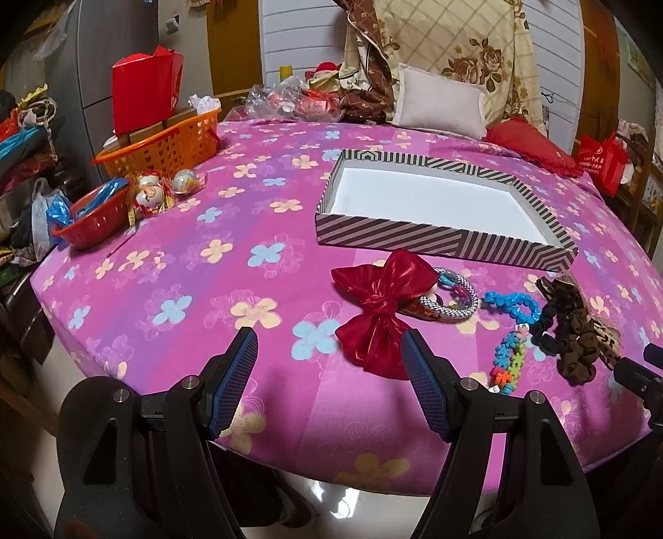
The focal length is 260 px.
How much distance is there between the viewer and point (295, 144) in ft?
1.837

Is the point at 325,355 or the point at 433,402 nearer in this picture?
the point at 433,402

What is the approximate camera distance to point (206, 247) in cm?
27.0

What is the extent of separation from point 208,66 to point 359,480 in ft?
5.655

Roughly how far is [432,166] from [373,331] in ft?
1.130

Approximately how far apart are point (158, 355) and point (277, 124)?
84.2cm

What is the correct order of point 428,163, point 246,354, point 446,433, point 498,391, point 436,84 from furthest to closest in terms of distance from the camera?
point 436,84
point 428,163
point 498,391
point 246,354
point 446,433

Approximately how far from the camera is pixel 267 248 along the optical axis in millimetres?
265

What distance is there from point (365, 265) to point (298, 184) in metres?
0.231

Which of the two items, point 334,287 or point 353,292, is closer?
point 353,292

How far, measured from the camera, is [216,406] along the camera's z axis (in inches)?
2.62

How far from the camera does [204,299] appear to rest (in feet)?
0.705

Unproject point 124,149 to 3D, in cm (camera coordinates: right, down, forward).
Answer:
(-36.3, -21.9, 30.9)

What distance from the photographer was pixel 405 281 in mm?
189

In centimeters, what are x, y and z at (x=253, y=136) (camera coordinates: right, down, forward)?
(-21.1, -38.3, 63.2)

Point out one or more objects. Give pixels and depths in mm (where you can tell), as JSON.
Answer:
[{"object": "brown scrunchie", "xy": [580, 344]}, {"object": "blue bead string", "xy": [514, 305]}, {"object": "red basket", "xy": [91, 220]}, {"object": "silver bracelet", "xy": [450, 301]}, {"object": "red bow", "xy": [379, 307], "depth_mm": 180}, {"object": "striped shallow box", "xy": [439, 239], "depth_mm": 231}]

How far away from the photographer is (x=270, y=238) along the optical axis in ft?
0.915

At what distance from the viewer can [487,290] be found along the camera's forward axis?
21.3cm
